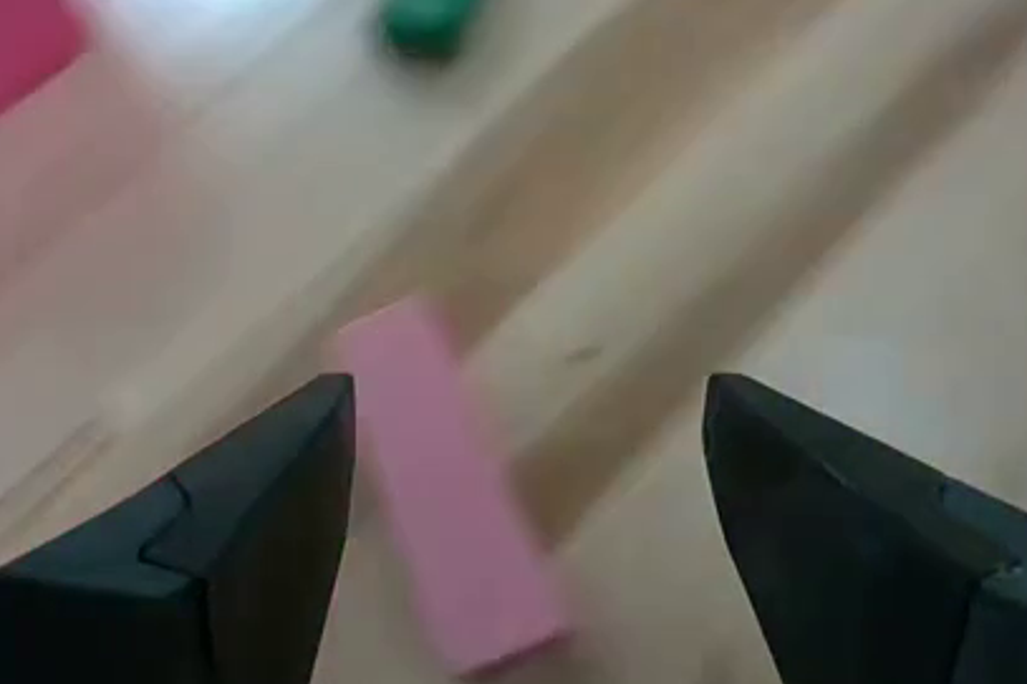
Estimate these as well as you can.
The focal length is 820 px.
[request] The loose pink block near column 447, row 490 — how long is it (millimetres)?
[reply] around 75 millimeters
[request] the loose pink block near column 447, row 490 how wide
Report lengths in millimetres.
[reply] around 26 millimeters
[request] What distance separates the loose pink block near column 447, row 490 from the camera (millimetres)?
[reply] around 165 millimeters
